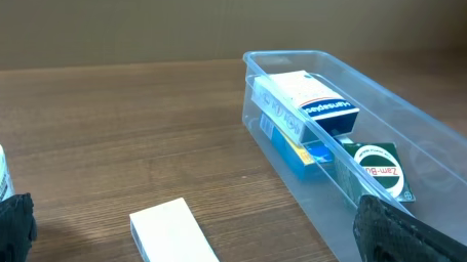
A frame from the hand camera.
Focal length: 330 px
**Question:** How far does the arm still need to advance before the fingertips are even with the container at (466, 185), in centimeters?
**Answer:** 15.4 cm

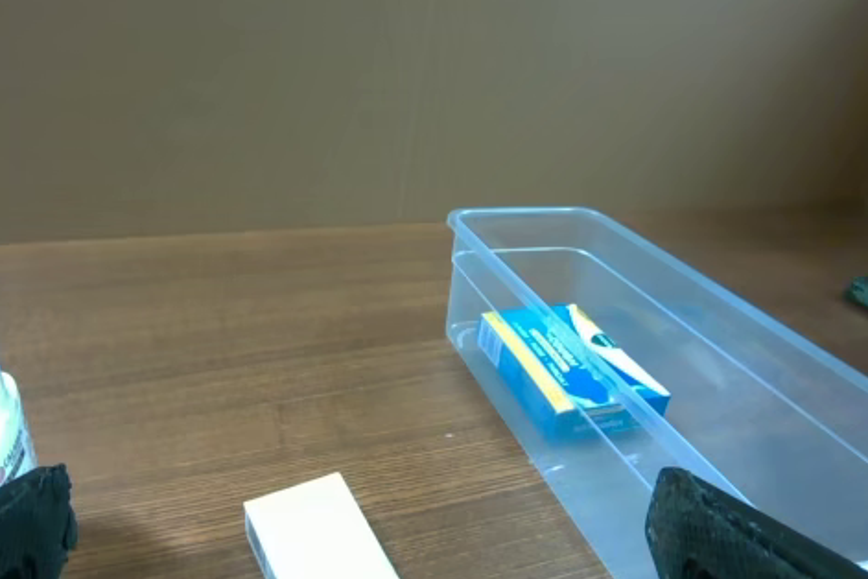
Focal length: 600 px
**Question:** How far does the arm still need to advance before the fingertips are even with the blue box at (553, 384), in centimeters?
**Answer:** 20.5 cm

